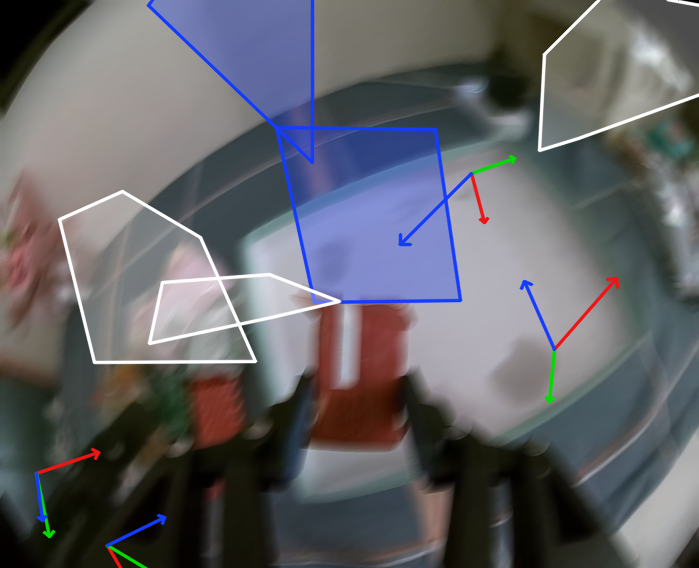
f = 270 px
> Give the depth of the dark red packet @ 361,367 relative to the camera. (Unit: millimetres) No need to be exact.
Around 110 mm
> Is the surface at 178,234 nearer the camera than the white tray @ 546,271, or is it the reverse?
The white tray @ 546,271
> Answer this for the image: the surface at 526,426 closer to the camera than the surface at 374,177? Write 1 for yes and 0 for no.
1
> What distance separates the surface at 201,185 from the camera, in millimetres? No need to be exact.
Around 350 mm
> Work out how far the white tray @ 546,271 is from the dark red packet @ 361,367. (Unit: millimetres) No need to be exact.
Around 179 mm
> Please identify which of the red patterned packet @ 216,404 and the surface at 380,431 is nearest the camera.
The surface at 380,431
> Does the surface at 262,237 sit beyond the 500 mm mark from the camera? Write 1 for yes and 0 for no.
0
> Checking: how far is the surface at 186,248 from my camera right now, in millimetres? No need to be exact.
Around 207 mm
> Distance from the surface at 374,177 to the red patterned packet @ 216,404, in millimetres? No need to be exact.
Around 246 mm
